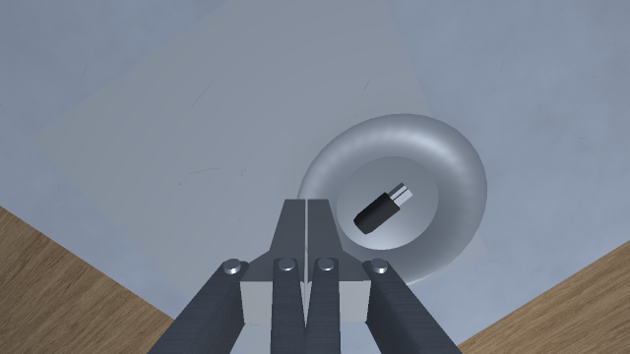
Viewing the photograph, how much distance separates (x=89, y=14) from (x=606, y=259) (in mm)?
1693

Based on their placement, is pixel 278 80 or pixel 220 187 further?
pixel 220 187

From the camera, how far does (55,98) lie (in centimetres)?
18.2

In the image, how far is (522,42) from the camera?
187mm

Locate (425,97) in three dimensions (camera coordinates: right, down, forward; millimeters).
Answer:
(84, -60, 196)

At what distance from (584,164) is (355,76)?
21.6 centimetres

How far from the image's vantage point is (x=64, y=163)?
19.6 centimetres

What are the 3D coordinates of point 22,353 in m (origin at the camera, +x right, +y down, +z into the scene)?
(-1.205, 0.727, 1.059)

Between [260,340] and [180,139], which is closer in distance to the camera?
[180,139]

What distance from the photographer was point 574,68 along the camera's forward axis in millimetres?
195

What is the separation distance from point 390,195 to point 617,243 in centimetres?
24.8

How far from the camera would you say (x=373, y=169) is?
0.208 meters

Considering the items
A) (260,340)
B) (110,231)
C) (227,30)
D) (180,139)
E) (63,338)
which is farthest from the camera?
(63,338)

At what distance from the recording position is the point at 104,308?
100.7 centimetres

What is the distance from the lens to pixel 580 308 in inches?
45.58

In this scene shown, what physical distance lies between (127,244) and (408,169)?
24.7 cm

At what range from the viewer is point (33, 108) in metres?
0.183
